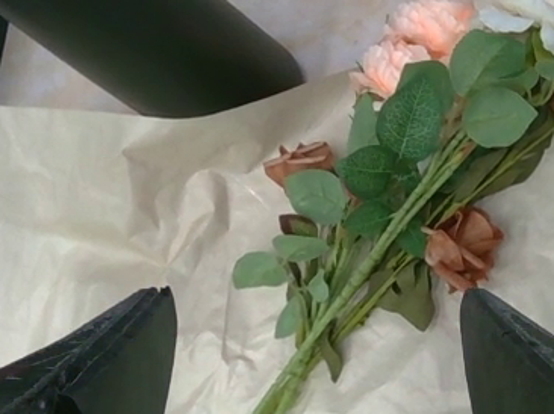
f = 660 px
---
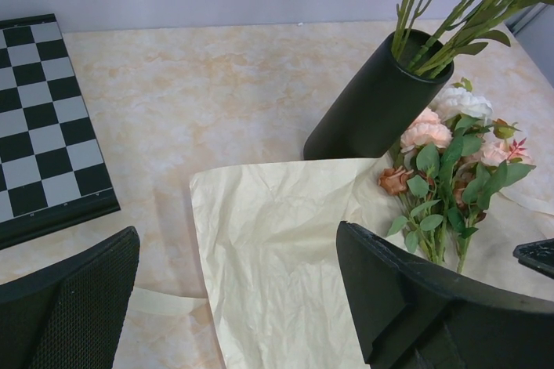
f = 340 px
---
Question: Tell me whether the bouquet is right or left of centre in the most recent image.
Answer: Right

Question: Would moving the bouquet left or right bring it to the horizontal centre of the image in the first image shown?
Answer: Left

